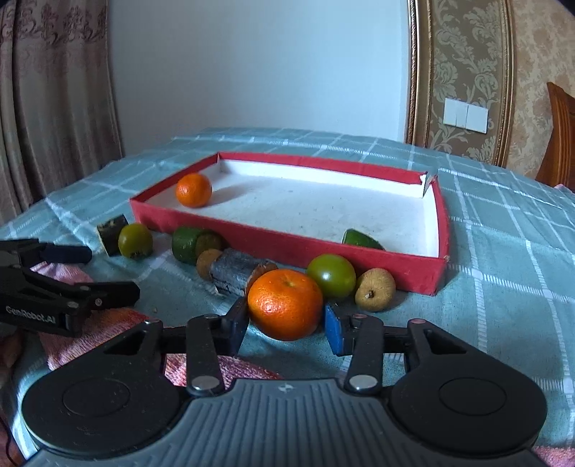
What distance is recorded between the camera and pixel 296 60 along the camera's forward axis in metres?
0.781

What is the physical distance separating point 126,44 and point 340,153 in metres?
1.111

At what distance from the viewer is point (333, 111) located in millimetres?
856

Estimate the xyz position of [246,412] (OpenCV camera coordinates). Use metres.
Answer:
(-0.008, 0.036, 0.047)

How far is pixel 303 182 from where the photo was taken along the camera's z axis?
35.8 centimetres

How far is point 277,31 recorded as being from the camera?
0.729 meters

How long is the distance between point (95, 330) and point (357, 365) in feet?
0.524

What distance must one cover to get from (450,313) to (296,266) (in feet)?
0.414

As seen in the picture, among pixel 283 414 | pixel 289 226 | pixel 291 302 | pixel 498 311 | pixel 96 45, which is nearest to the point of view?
pixel 283 414

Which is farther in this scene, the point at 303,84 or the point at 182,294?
the point at 303,84

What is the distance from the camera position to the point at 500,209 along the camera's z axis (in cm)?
30.6

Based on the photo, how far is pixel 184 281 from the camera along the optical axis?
0.202 metres

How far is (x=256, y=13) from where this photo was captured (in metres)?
0.700

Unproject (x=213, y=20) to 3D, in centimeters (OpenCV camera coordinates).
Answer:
(-27.1, -82.3, 73.2)

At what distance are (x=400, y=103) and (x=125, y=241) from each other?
0.915 metres

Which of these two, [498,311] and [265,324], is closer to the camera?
[265,324]

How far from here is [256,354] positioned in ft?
0.488
